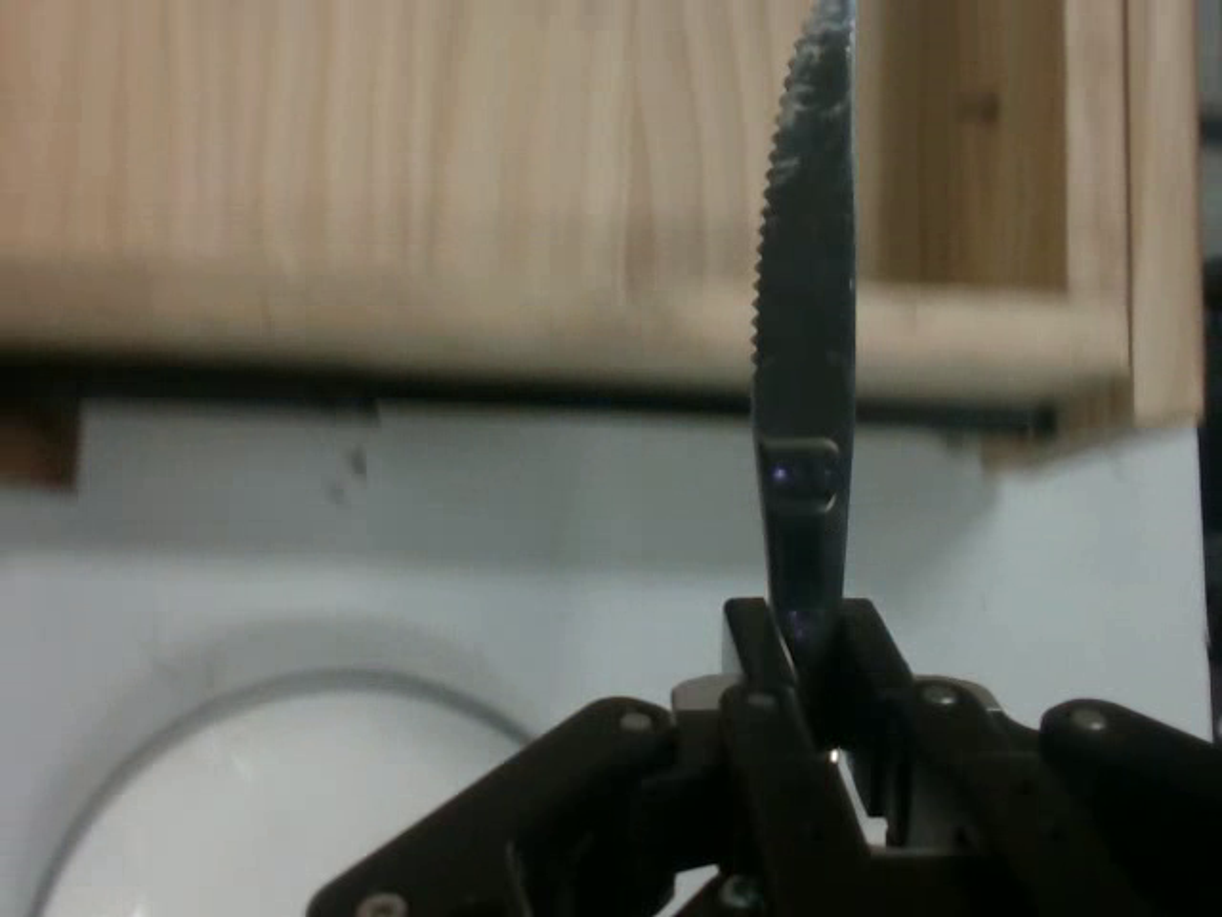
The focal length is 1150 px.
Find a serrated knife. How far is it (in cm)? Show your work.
Position in the image: (808, 344)
Endpoints: (755, 345), (854, 345)
Size in pixels = 854 - 755 = 99 px
Real size ≈ 1.4 cm
Distance = focal length * real size / size in pixels = 1150 * 1.4 / 99 = 16.3 cm
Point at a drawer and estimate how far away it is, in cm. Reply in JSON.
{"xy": [575, 325], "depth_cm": 27.2}
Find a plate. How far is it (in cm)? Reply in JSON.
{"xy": [247, 784], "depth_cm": 34.5}
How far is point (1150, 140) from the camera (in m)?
0.270
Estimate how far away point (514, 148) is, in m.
0.373
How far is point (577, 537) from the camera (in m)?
0.362
